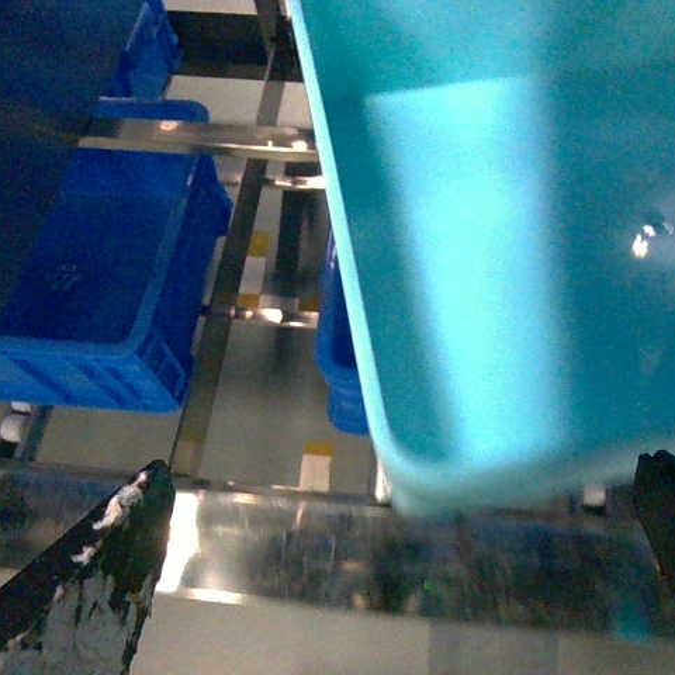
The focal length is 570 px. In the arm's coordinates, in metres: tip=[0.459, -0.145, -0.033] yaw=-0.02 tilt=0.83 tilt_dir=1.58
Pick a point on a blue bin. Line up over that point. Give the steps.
Blue bin: pixel (530, 253)
Where the gripper would land: (396, 500)
Offset right in the picture ~ 0.066 m
Offset up in the picture ~ 0.107 m
Picture right, in the arm's axes = (cos(yaw), sin(yaw)) = (cos(-0.02), sin(-0.02)) = (1.000, -0.020)
Picture up, in the arm's axes = (-sin(yaw), cos(yaw)) = (0.020, 1.000)
Move = offset right * picture right + offset up * picture up = 0.066 * (1.000, -0.020) + 0.107 * (0.020, 1.000) = (0.068, 0.106) m
Target = tip + move = (0.459, -0.145) + (0.068, 0.106) = (0.527, -0.039) m
Length of the move = sqrt(0.068**2 + 0.106**2) = 0.126 m
Lined up before the move (within 0.02 m)? 0.126 >= 0.02, so no
